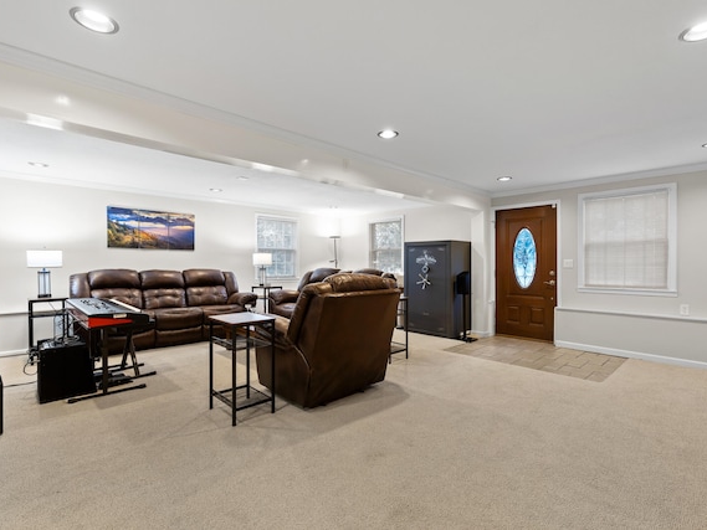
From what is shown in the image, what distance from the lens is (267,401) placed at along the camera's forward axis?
3.15m

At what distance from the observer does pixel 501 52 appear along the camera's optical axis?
202cm

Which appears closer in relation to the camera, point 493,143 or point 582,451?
point 582,451

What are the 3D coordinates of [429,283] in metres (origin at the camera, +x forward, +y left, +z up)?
(6.05, -1.24, -0.30)

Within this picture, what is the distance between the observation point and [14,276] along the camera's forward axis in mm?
5002

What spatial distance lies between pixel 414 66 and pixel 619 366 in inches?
161

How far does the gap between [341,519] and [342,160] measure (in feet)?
10.2

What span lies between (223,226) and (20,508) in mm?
5419

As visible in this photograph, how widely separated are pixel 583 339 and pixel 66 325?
663cm

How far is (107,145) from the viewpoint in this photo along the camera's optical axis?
3.84m

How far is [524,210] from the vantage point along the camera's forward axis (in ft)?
18.8

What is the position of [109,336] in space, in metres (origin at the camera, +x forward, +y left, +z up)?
(4.63, 2.94, -0.87)

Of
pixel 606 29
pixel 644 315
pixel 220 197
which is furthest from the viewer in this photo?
pixel 220 197

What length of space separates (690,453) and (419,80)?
9.49 ft

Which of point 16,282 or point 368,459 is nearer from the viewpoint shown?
point 368,459

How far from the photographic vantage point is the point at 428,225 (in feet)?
23.0

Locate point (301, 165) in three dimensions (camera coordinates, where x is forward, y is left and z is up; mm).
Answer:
(3522, 483, 929)

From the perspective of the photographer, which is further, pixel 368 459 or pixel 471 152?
pixel 471 152

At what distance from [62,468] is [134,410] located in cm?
84

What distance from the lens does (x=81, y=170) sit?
4.85m

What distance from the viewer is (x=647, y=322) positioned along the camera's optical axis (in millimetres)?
4493

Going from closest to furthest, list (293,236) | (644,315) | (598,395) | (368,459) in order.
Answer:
(368,459), (598,395), (644,315), (293,236)

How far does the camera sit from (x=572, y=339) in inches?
202
